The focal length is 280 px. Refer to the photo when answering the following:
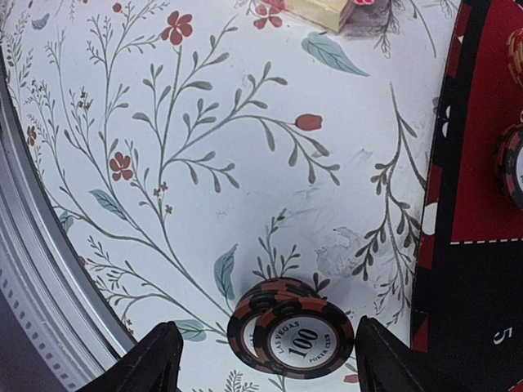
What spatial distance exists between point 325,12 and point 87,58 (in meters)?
0.136

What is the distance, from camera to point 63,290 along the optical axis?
0.152m

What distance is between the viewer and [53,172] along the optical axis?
0.469 ft

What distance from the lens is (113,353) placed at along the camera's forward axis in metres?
0.150

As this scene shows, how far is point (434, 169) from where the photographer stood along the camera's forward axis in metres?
0.103

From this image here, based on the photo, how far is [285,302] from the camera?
0.095 metres

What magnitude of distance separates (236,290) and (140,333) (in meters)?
0.073

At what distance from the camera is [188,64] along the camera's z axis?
0.119 metres

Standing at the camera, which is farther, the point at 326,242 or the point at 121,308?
the point at 121,308

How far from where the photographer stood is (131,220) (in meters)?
0.134

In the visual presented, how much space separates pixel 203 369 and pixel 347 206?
12.2 cm

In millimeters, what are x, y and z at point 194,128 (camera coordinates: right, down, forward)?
(-31, -30, 122)

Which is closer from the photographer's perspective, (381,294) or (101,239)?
(381,294)

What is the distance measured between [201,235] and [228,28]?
98mm

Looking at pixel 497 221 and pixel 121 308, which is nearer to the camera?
pixel 497 221

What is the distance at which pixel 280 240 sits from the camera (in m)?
0.120

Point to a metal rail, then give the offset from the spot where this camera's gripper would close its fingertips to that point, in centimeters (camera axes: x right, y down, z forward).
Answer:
[32,269], offset (-17.8, 0.6, 6.5)

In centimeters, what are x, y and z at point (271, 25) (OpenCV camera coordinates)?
(0.4, -7.6, 11.0)
